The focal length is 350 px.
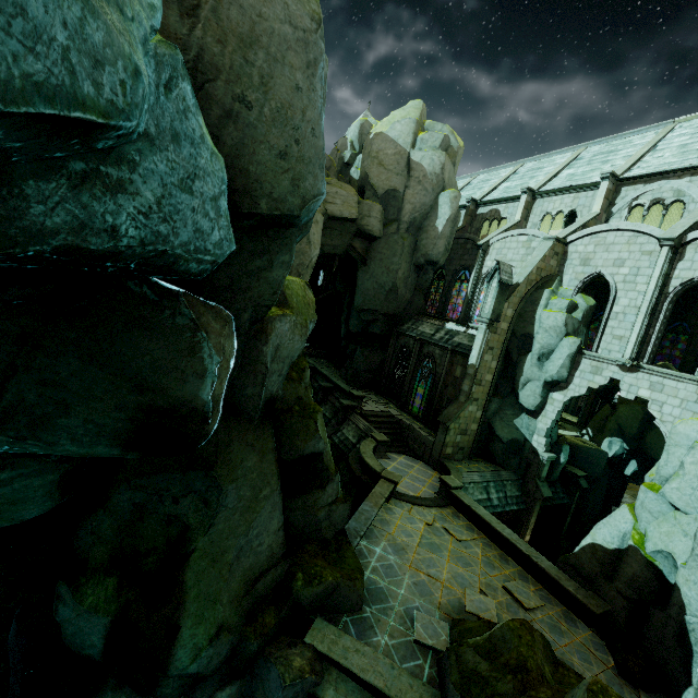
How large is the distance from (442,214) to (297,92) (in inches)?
905

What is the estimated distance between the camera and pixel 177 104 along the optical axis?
135 inches

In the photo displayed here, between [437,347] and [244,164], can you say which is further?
[437,347]

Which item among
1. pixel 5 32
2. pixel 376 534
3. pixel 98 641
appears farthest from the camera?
pixel 376 534

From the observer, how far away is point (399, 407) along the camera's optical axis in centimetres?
2723

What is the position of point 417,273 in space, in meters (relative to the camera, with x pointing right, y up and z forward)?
(5.65, 6.28, 28.92)

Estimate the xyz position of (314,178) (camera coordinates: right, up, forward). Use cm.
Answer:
(-67, 335, 685)

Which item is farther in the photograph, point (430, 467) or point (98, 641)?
point (430, 467)

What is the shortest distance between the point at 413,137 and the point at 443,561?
28416 millimetres

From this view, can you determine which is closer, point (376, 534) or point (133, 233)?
point (133, 233)

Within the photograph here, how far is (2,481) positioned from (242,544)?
5.06 m

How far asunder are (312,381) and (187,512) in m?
23.6

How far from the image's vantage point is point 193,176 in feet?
12.8

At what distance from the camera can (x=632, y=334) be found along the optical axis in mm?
17719

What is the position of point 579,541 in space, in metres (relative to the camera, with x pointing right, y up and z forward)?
(18.82, -15.70, 28.47)

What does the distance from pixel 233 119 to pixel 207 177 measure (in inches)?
65.2

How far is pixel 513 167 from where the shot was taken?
35625mm

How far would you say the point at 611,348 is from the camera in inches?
749

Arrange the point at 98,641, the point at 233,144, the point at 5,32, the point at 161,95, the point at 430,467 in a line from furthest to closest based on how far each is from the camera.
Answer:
the point at 430,467 > the point at 98,641 > the point at 233,144 > the point at 161,95 > the point at 5,32

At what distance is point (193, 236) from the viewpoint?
13.9 feet

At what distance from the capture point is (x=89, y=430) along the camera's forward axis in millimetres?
5676

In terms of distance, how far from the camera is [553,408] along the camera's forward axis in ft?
68.9

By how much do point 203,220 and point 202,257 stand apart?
48 centimetres
